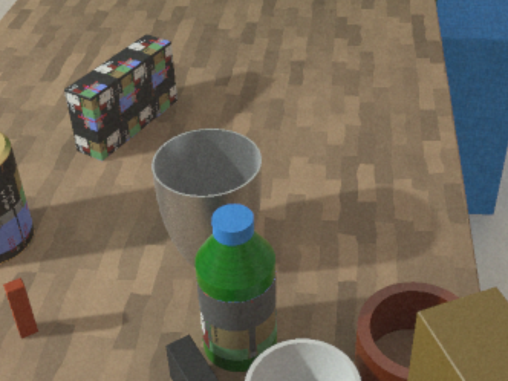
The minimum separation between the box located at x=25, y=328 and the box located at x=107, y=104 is 22 cm.
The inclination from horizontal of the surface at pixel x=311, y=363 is 68 deg.
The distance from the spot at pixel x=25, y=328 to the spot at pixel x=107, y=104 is 26 cm.
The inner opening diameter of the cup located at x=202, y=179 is 9 cm.
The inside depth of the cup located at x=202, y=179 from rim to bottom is 10 cm.
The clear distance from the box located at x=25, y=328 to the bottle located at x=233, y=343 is 14 cm.
